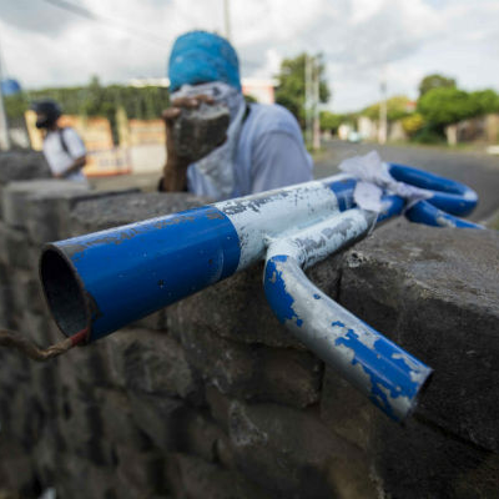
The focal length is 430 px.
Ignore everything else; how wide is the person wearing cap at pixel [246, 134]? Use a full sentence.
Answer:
Edge to edge, the person wearing cap at pixel [246, 134] spans 0.5 m.
